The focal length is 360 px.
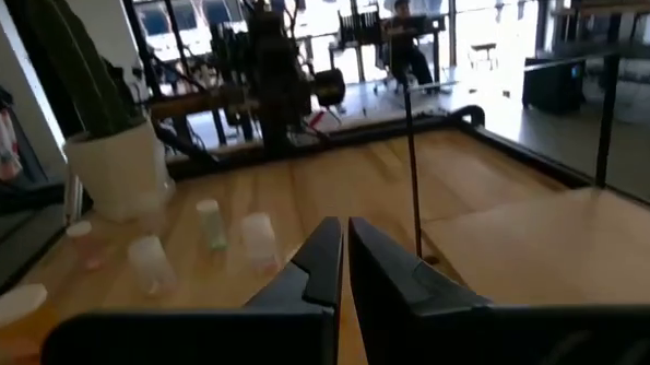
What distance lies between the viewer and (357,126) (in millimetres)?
646

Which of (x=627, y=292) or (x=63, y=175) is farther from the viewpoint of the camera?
(x=63, y=175)

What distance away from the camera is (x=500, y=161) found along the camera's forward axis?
0.48m

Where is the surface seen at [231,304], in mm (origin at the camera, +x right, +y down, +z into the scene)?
(-83, 108, 315)

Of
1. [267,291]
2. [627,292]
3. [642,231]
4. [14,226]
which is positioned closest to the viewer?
[267,291]

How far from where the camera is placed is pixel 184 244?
0.40 m

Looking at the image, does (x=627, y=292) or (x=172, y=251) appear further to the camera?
(x=172, y=251)

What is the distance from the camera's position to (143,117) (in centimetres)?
54.4

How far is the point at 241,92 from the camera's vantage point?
51.7cm

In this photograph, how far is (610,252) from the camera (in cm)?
30.6

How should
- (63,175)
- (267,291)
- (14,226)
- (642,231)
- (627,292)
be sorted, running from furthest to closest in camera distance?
(63,175)
(14,226)
(642,231)
(627,292)
(267,291)

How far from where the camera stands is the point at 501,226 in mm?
354

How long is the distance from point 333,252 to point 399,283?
0.02m

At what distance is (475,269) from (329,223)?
0.25 metres

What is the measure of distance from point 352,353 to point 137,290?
0.725 ft

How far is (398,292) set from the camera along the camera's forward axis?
0.07m

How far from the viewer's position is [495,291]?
0.927 feet

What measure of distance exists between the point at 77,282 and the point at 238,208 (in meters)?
0.19

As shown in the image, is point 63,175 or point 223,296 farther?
point 63,175

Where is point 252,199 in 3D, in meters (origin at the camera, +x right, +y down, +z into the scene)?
(-0.096, 0.022, 0.472)

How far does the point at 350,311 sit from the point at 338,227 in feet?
0.71

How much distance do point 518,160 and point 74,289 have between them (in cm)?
55.0

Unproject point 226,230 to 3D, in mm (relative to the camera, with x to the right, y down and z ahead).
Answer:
(-115, 56, 417)
